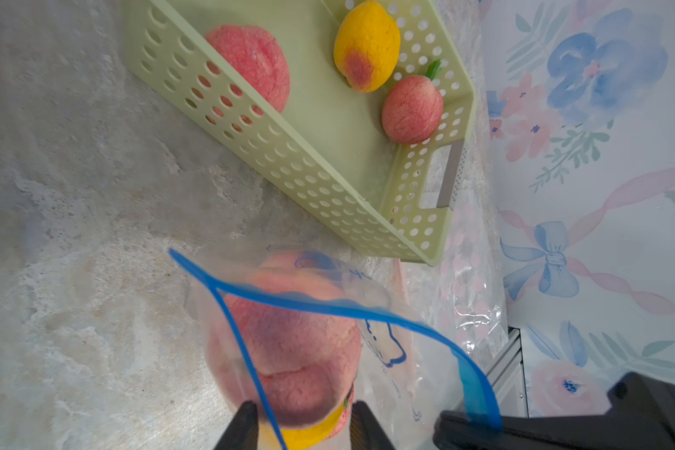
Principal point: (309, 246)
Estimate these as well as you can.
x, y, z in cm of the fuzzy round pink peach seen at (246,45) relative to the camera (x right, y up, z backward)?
(-3.6, 12.0, -17.2)
